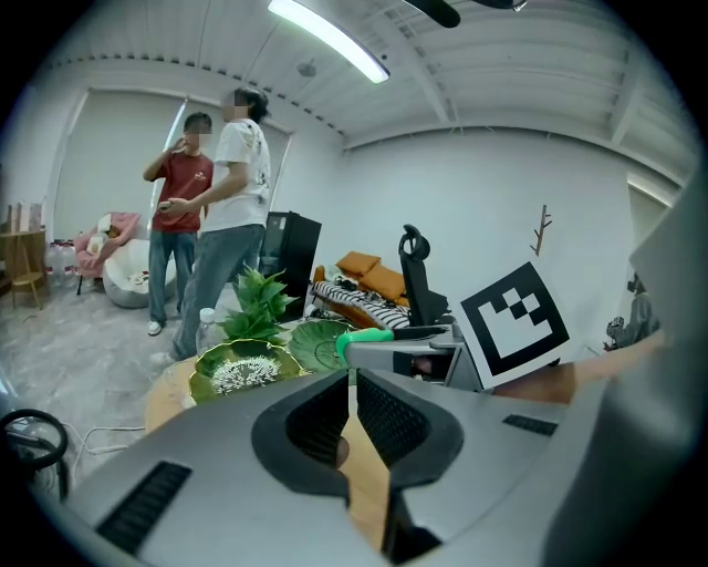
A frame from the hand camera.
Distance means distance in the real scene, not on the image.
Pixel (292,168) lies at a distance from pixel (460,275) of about 290 centimetres.
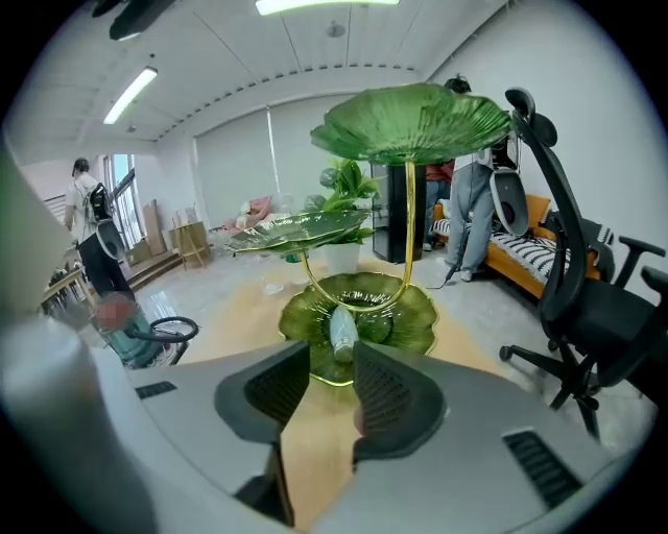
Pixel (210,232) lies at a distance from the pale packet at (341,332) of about 355 centimetres.
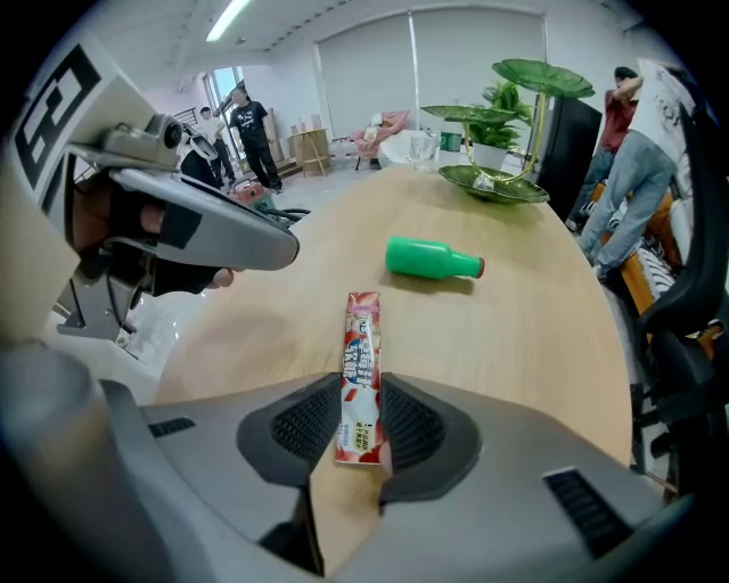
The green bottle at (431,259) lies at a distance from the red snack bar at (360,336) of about 9 centimetres.
